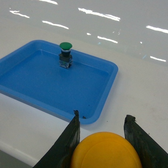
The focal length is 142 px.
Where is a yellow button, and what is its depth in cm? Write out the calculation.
Pixel: (106, 152)
Endpoints: (74, 150), (135, 150)
Span in the image = 135 - 74 = 61 px
Physical span ~ 3.2 cm
Distance = focal length * physical span / span in the image = 142 * 3.2 / 61 = 7.4 cm
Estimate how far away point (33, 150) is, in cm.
27.4
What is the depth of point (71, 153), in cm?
6.9
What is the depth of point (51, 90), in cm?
38.5
